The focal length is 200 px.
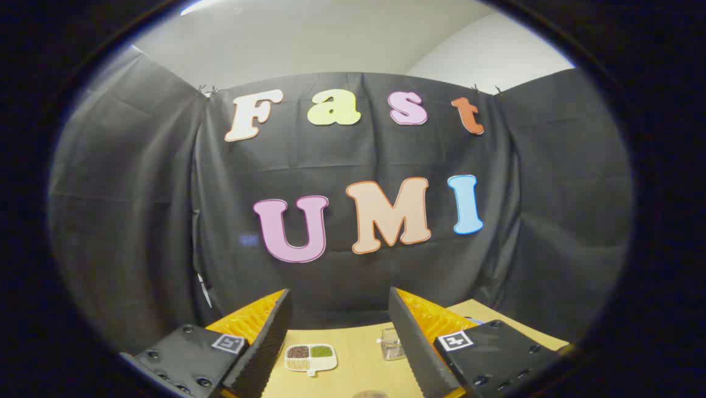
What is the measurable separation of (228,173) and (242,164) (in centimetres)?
8.2

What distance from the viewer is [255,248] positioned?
0.718 metres

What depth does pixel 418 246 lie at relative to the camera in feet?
2.643

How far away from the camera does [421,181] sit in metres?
0.857

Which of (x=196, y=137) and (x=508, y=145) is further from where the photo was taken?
(x=508, y=145)

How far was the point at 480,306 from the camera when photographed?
24.95 inches

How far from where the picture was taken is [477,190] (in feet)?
3.004

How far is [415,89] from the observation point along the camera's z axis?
0.968 meters

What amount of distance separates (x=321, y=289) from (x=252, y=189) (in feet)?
1.789

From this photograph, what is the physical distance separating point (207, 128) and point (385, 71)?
150.2 centimetres

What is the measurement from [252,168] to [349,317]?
84.1 cm

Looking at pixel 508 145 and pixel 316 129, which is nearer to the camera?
pixel 316 129

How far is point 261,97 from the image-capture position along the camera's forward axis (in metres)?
0.805

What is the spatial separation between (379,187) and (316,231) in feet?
1.070

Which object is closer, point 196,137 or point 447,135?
point 196,137

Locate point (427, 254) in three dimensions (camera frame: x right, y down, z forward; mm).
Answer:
(326, 270, 805)

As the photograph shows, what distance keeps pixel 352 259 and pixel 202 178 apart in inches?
30.64

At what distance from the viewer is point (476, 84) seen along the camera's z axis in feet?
3.971

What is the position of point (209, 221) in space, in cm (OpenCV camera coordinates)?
(-61.4, 9.8, 69.5)

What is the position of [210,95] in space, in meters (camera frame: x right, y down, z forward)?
(-0.809, -0.717, 0.785)

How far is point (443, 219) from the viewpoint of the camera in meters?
0.845
